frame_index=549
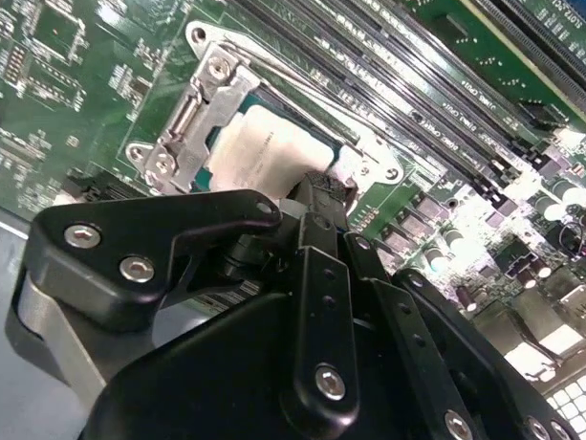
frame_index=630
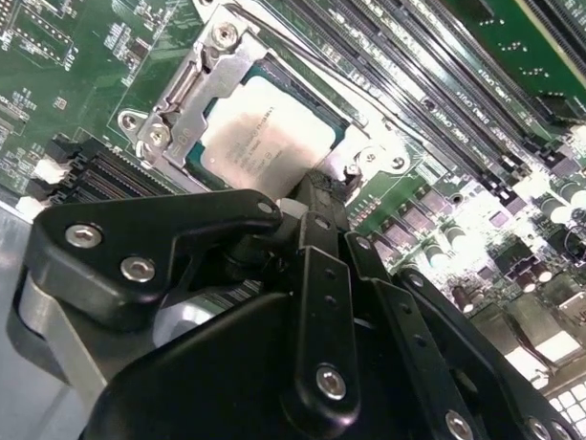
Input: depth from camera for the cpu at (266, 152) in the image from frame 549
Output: around 15.1 cm
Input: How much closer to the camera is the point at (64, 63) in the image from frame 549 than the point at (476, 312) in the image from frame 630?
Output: 4.7 cm
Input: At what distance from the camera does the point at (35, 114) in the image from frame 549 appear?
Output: around 15.5 cm
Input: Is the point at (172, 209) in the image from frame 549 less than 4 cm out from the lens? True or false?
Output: false
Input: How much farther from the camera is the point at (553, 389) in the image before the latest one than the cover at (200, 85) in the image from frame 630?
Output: 3.6 cm
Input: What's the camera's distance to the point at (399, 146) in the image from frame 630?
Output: around 15.1 cm
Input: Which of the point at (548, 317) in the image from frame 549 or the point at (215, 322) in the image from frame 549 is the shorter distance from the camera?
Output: the point at (215, 322) in the image from frame 549
